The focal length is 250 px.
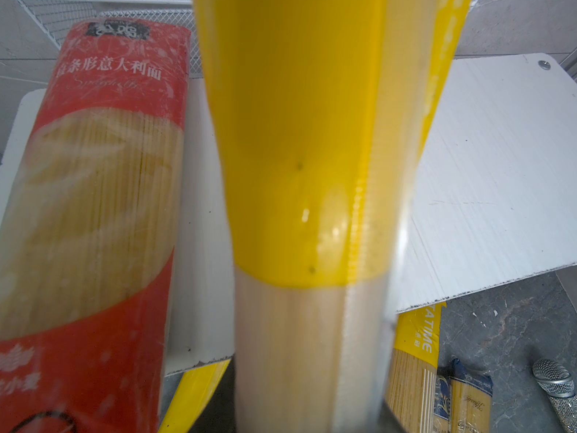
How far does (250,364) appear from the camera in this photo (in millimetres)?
62

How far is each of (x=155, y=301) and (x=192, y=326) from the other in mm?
27

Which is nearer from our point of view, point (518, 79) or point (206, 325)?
point (206, 325)

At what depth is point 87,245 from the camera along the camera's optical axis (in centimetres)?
11.5

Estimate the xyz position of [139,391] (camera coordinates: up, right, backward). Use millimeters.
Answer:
(-65, -59, -104)

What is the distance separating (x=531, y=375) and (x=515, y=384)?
0.126 ft

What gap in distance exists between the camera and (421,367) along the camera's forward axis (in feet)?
1.327

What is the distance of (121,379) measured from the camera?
0.328 feet

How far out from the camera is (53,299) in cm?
10.0

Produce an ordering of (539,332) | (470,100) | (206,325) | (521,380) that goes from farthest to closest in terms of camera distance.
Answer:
1. (539,332)
2. (521,380)
3. (470,100)
4. (206,325)

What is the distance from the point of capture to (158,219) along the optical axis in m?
0.132

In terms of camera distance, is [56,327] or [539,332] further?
[539,332]

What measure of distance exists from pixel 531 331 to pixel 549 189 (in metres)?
0.472

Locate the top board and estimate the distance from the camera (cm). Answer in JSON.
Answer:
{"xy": [517, 167], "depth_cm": 19.2}

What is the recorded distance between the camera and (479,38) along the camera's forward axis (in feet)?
1.388

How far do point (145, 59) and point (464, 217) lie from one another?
0.245 m

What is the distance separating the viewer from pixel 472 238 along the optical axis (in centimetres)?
16.6

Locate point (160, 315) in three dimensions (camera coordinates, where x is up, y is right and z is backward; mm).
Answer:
(-43, -60, -120)

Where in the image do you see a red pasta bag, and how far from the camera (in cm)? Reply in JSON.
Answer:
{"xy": [91, 208], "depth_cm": 12.3}
